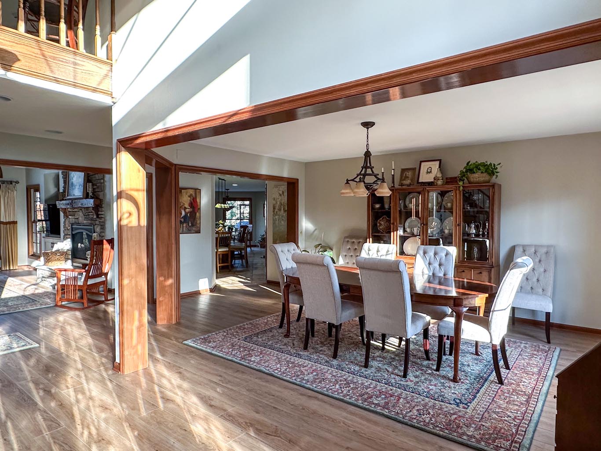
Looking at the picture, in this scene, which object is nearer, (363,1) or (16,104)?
(363,1)

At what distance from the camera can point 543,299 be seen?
4422 millimetres

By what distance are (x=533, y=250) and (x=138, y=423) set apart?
4772 mm

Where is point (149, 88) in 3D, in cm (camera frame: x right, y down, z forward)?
(-121, -110, 306)

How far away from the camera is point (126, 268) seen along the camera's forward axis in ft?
11.0

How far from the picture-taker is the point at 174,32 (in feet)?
9.43

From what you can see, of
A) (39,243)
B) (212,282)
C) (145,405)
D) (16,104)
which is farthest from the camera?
(39,243)

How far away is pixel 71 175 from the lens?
25.4 feet

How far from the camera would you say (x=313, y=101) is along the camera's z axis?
79.1 inches

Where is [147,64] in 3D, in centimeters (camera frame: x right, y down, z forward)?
(-123, -130, 309)

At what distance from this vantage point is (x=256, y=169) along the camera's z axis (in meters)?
6.30

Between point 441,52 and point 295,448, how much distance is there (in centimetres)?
227

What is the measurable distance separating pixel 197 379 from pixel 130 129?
2195 mm

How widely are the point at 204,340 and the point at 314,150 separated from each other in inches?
129

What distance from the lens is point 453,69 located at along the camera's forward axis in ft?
5.05

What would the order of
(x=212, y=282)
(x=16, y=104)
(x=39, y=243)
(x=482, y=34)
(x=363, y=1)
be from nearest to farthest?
(x=482, y=34) → (x=363, y=1) → (x=16, y=104) → (x=212, y=282) → (x=39, y=243)

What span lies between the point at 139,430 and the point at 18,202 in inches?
387

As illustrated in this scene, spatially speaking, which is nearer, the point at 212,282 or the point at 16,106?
the point at 16,106

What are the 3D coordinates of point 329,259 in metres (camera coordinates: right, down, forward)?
(0.28, 0.32, 3.61)

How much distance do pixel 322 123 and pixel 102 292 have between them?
519 cm

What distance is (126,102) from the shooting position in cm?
328

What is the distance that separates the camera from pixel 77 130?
452 cm
